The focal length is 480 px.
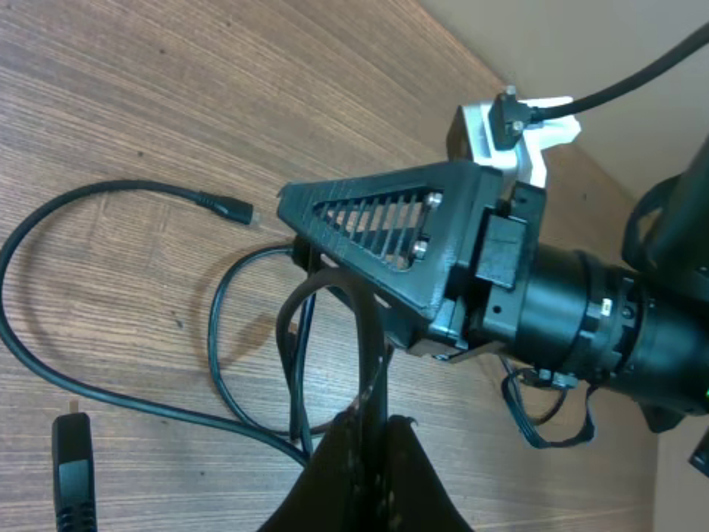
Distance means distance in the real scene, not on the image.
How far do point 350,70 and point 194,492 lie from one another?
35.2cm

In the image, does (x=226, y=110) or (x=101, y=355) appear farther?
(x=226, y=110)

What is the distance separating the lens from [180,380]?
31.9cm

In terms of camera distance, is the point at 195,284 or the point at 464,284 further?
the point at 195,284

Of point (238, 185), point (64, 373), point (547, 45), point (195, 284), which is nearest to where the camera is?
point (64, 373)

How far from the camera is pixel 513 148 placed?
22.1cm

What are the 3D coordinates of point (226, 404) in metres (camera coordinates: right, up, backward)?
(-0.088, -0.096, -0.336)

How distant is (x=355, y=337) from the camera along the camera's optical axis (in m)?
0.410

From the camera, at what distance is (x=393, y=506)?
2.37 inches

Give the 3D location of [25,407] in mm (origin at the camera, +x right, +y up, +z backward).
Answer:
(-179, -77, -266)

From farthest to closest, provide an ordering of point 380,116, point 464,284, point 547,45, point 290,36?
1. point 547,45
2. point 380,116
3. point 290,36
4. point 464,284

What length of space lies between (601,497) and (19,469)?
2.384ft

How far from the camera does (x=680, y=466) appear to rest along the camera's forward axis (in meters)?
0.800

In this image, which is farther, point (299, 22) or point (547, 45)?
point (547, 45)

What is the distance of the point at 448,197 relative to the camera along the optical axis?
179 mm

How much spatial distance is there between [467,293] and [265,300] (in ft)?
0.685

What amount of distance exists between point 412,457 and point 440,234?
11.3 cm

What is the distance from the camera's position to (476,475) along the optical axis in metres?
0.505

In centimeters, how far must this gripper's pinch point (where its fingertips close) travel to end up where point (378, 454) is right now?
1.6

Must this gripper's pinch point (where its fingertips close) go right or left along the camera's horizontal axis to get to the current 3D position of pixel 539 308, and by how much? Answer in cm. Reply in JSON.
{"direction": "right", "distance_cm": 6.9}

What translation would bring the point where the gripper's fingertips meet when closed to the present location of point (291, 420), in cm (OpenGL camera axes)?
(-5.1, -8.4, -27.2)

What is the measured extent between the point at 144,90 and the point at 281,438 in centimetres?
25.9

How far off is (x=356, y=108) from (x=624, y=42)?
292mm

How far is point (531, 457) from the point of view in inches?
22.48

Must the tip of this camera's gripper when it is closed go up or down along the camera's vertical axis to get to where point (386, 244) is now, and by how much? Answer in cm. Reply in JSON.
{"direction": "up", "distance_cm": 4.2}

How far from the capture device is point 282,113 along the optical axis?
37.5cm

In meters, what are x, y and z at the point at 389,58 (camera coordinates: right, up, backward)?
(0.033, 0.196, -0.450)
